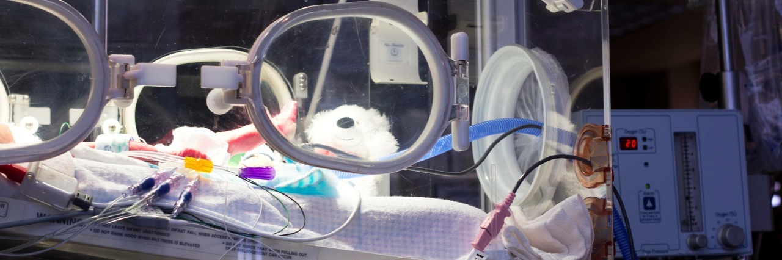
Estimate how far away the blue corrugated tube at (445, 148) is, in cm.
85.3
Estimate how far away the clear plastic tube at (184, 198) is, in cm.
73.0
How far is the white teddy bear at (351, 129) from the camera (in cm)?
81.6
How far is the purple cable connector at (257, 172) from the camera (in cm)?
79.0
